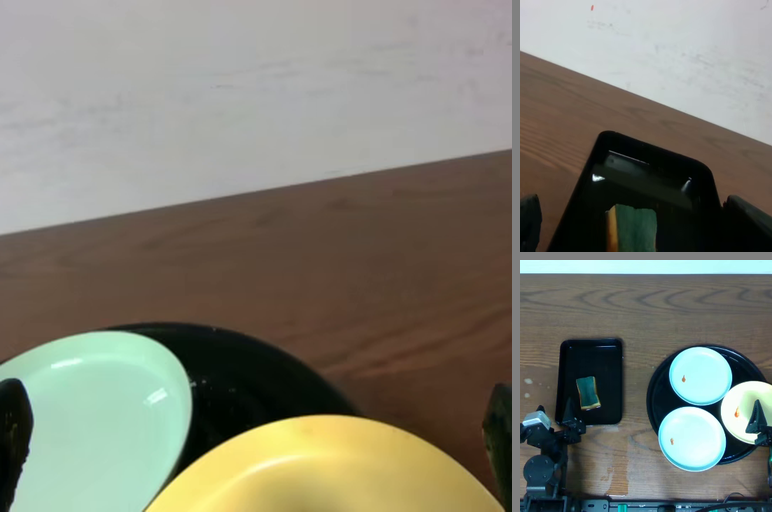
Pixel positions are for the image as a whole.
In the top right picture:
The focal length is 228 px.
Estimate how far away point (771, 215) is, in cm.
38.1
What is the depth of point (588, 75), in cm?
58.6
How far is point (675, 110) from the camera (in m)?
0.598
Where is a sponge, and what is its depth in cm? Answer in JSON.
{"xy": [632, 227], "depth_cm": 24.2}
